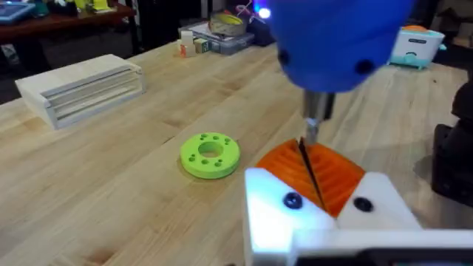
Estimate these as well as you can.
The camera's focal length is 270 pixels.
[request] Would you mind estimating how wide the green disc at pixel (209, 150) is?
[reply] Somewhere near 8.6 cm.
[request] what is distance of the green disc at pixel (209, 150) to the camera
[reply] About 41.9 cm from the camera.
